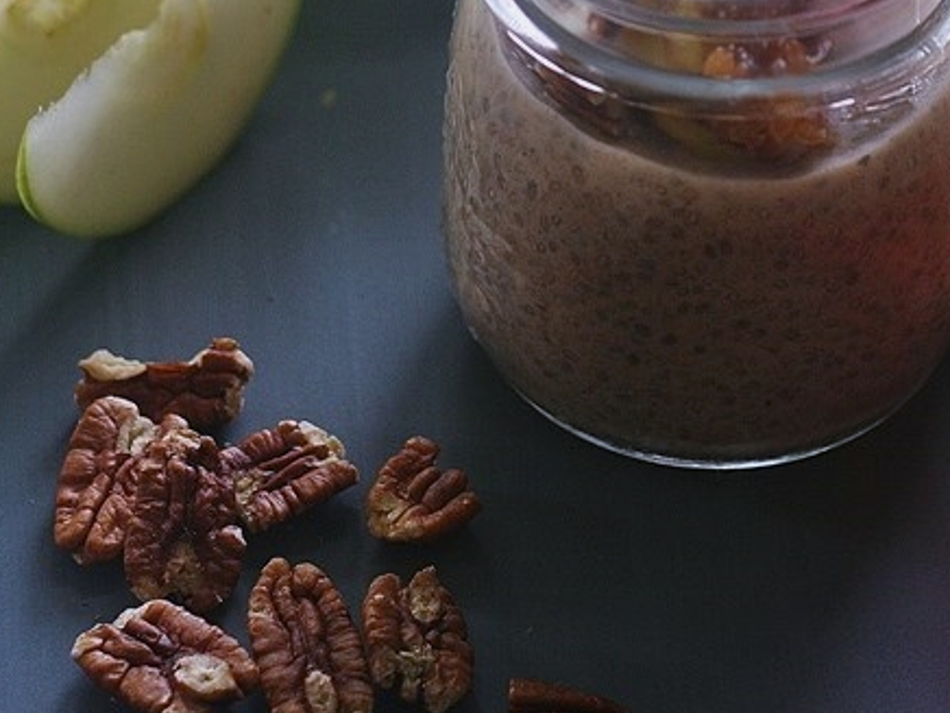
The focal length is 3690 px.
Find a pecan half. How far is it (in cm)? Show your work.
Location: (184, 522)
Opposite edges: (177, 415), (190, 609)
Apparent span = sqrt((190 - 177)^2 + (609 - 415)^2) = 194 px
Physical span ≈ 2.9 cm
Depth = focal length * physical span / apparent span = 3690 * 2.9 / 194 = 55.2 cm
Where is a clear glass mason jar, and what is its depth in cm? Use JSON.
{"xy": [693, 151], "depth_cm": 52.5}
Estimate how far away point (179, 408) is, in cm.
56.9
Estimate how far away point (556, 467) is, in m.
0.57
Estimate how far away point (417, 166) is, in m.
0.62
